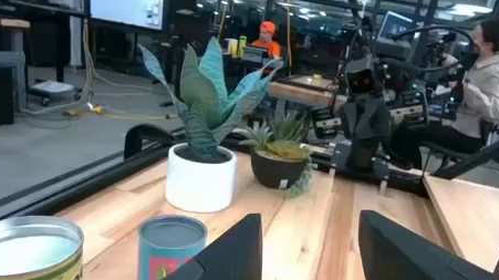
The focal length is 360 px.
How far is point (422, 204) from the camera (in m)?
0.683
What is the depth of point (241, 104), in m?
0.487
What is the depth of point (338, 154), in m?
0.796
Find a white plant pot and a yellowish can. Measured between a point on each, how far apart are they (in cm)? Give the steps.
White plant pot: pixel (200, 182), depth ≈ 49.4 cm
Yellowish can: pixel (16, 259), depth ≈ 21.4 cm
Offset across the image ≈ 6.3 cm
Depth offset = 49.4 − 21.4 = 28.0 cm
Total distance = √(offset across the image² + depth offset²) = √(6.3² + 28.0²) = 28.7 cm
